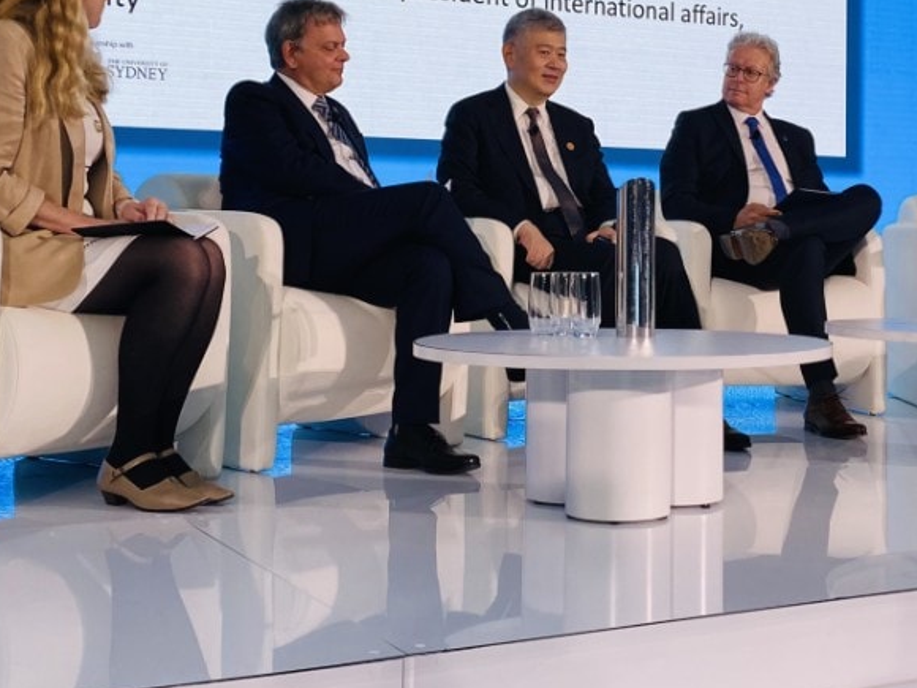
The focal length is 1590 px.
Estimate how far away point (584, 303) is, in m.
2.69
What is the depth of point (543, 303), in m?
2.71
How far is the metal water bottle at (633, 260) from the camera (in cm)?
277.3
